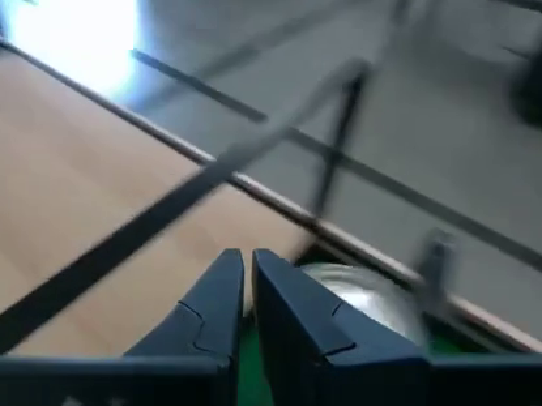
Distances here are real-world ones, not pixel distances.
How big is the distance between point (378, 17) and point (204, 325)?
271.3cm

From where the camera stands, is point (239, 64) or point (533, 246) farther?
point (239, 64)

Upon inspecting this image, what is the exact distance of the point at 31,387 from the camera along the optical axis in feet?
0.10

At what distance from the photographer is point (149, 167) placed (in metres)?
0.33

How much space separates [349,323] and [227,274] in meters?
0.03

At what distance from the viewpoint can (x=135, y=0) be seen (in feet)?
7.74

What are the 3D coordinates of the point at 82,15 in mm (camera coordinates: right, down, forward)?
(-1042, -1044, 2215)

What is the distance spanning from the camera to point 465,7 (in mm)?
2665

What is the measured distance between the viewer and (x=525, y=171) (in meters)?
1.69

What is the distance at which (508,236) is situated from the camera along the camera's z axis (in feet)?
4.77

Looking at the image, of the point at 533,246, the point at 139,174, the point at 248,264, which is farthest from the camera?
the point at 533,246

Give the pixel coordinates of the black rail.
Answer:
[190,195]

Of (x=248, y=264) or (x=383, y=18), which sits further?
(x=383, y=18)

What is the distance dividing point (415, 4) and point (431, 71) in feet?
2.52

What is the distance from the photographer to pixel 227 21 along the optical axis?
2285 millimetres

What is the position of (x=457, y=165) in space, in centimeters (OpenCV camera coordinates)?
(68.3, -14.1, 167.0)

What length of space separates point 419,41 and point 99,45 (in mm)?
1656

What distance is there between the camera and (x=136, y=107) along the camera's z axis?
67.65 inches
